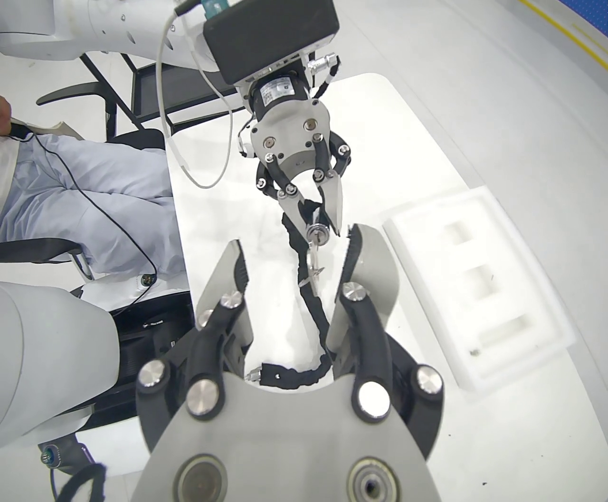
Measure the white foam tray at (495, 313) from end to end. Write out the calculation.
Actual size ≈ 31.7 cm
Opposite edges: (440, 198), (523, 372)
Apparent size = √((523 − 440)² + (372 − 198)²) = 193 px
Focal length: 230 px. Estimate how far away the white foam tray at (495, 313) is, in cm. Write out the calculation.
Distance from the camera = focal length × actual size / apparent size = 230 × 31.7 / 193 = 37.8 cm
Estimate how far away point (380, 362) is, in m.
0.06
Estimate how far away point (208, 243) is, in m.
0.46
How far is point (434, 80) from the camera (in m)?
1.32
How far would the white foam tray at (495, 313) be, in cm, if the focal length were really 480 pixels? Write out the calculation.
Distance from the camera = focal length × actual size / apparent size = 480 × 31.7 / 193 = 78.8 cm
